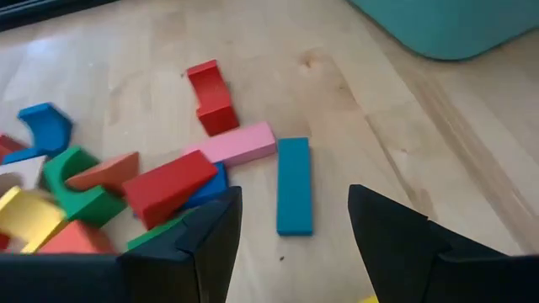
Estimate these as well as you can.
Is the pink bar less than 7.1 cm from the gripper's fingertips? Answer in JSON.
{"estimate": false}

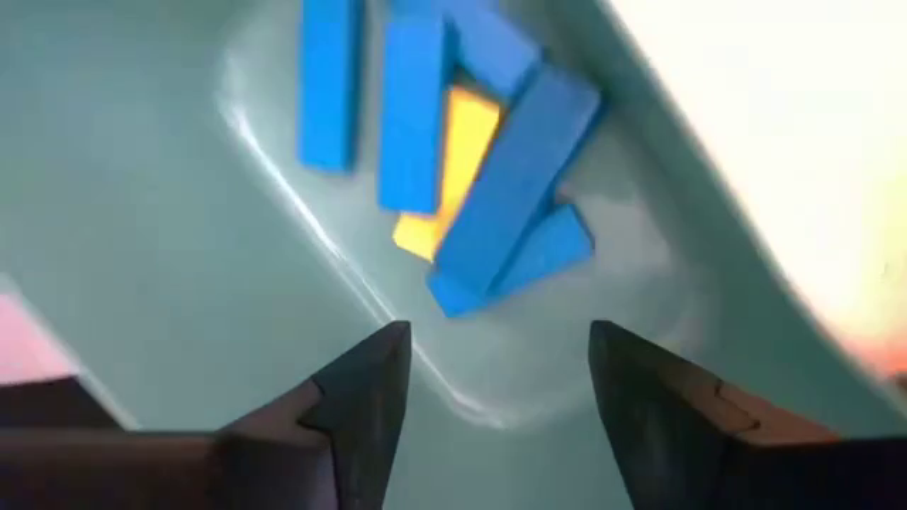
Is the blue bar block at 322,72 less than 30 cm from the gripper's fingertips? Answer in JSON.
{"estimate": true}

